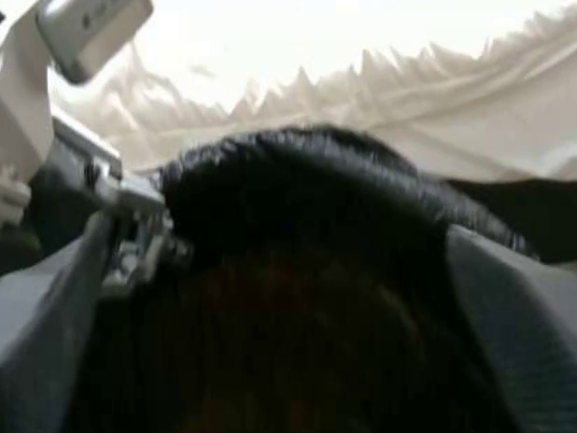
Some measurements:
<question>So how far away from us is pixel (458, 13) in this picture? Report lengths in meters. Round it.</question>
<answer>0.76</answer>
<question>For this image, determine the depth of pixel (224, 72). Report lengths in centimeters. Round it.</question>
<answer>64</answer>
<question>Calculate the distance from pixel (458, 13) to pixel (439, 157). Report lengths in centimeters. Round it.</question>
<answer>17</answer>
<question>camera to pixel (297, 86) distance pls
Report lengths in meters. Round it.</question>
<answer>0.66</answer>
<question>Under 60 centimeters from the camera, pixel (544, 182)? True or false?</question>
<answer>False</answer>
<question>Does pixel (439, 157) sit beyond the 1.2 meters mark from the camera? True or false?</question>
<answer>False</answer>
